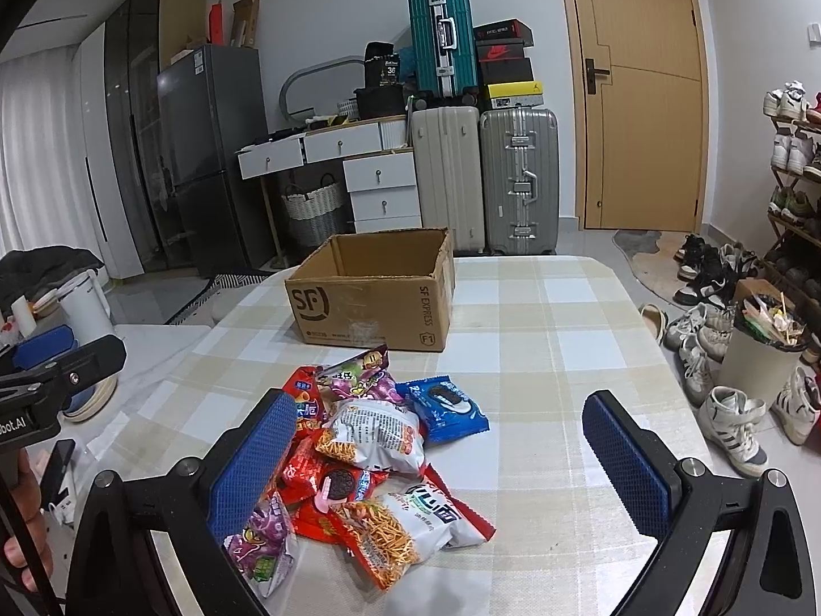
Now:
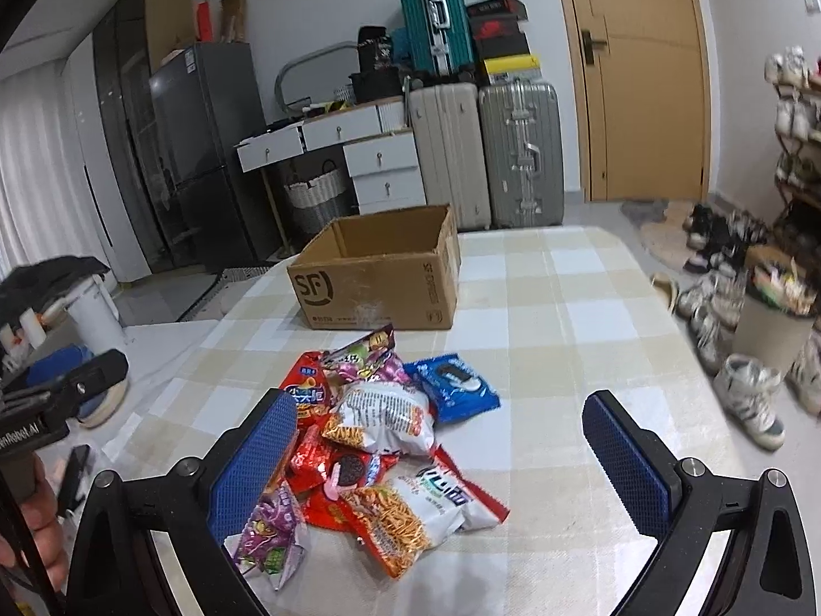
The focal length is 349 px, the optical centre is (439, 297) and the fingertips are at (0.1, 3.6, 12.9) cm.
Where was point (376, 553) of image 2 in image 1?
[365, 566]
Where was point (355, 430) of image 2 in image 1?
[347, 446]
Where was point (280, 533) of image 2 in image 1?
[270, 542]
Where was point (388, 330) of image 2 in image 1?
[382, 350]
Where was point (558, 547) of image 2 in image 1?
[541, 566]
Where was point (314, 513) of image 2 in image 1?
[303, 524]
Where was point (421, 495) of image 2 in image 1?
[410, 511]
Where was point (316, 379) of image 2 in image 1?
[310, 394]
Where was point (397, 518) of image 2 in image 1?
[387, 532]
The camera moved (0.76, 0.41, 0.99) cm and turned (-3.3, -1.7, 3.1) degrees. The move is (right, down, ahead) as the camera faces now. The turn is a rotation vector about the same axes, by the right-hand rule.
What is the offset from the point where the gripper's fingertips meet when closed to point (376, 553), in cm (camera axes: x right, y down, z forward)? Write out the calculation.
In image 1: (365, 566)
Lens distortion: significant, but it mostly cancels in the depth
With the camera's turn undone = (365, 566) rotated by (3.3, 1.7, -3.1) degrees = (392, 537)
Parallax in x = 392 - 376 = 16 px
Pixels from centre = 392 - 439 = -47 px
Depth = (focal length · move right - pixels from centre · move ahead) / parallax = (349 · 0.76 - (-47) · 0.99) / 16 = (265.24 - (-46.53)) / 16 = 311.77 / 16 = 19.5 cm
Right of the camera ≈ -4.5 cm
Down from the camera ≈ 18.2 cm
From the fingertips = (right, down, depth) - fingertips = (-4.5, 18.2, 19.5) - (0.1, 3.6, 12.9) = (-4.6, 14.6, 6.6) cm
Would the fingertips close on that exact spot? no
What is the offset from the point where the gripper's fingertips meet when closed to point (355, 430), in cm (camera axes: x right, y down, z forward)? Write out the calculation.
In image 1: (347, 446)
Lens distortion: small
With the camera's turn undone = (347, 446) rotated by (3.3, 1.7, -3.1) degrees = (367, 426)
Parallax in x = 367 - 355 = 12 px
Pixels from centre = 367 - 439 = -72 px
Depth = (focal length · move right - pixels from centre · move ahead) / parallax = (349 · 0.76 - (-72) · 0.99) / 12 = (265.24 - (-71.28)) / 12 = 336.52 / 12 = 28.0 cm
Right of the camera ≈ -7.3 cm
Down from the camera ≈ 11.5 cm
From the fingertips = (right, down, depth) - fingertips = (-7.3, 11.5, 28.0) - (0.1, 3.6, 12.9) = (-7.4, 7.9, 15.1) cm
Would the fingertips close on that exact spot? no
